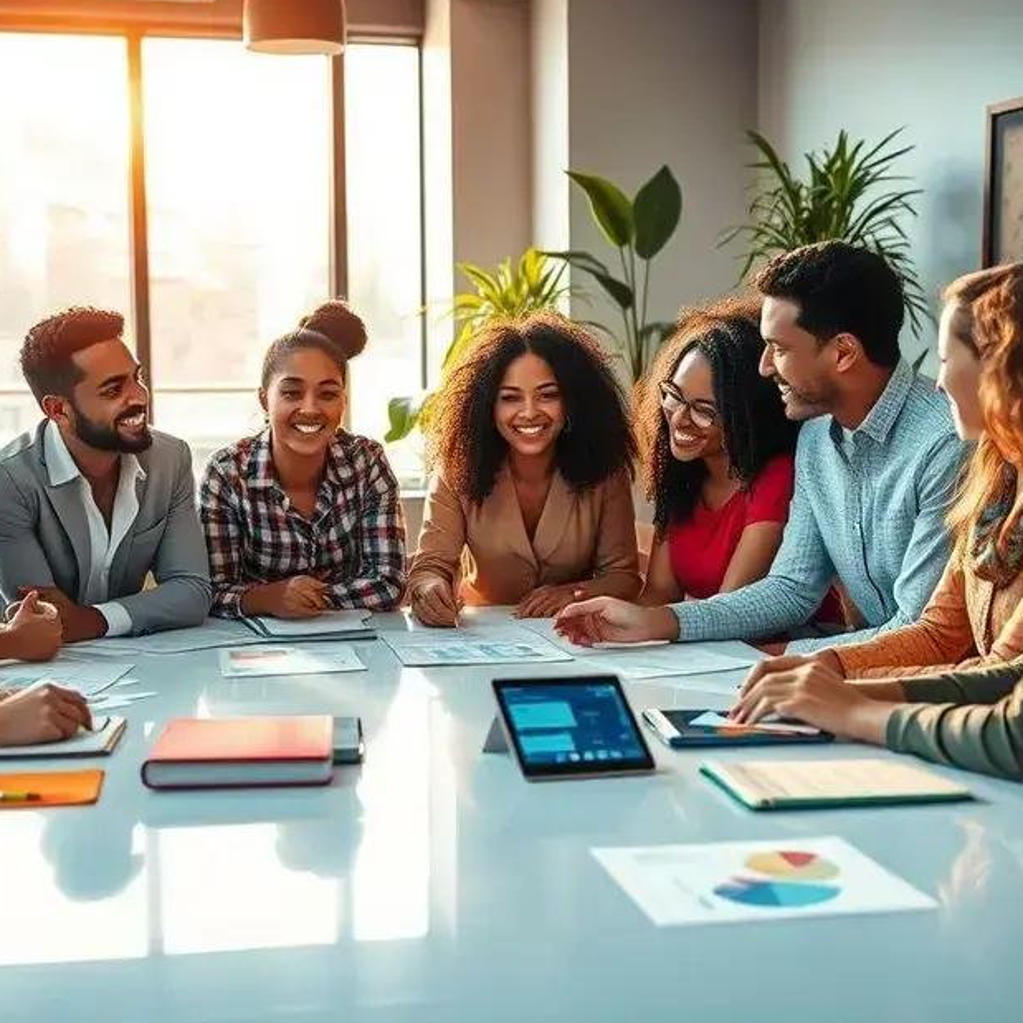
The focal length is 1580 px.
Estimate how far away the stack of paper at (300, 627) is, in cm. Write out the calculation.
Edges: (241, 622), (371, 616)
Real span ≈ 24.0 cm
Span in pixels = √((371 - 241)² + (622 - 616)²) = 130 px
Distance from the camera = focal length × real span / span in pixels = 1580 × 24.0 / 130 = 291.7 cm
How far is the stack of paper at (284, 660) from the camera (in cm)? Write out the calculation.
Edges: (218, 663), (360, 659)
Real span ≈ 23.4 cm
Span in pixels = √((360 - 218)² + (663 - 659)²) = 142 px
Distance from the camera = focal length × real span / span in pixels = 1580 × 23.4 / 142 = 260.4 cm
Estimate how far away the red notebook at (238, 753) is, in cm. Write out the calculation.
Edges: (147, 754), (334, 749)
Real span ≈ 21.6 cm
Span in pixels = √((334 - 147)² + (754 - 749)²) = 187 px
Distance from the camera = focal length × real span / span in pixels = 1580 × 21.6 / 187 = 182.5 cm
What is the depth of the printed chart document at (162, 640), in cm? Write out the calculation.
Edges: (63, 654), (248, 629)
Real span ≈ 33.4 cm
Span in pixels = √((248 - 63)² + (654 - 629)²) = 187 px
Distance from the camera = focal length × real span / span in pixels = 1580 × 33.4 / 187 = 282.2 cm
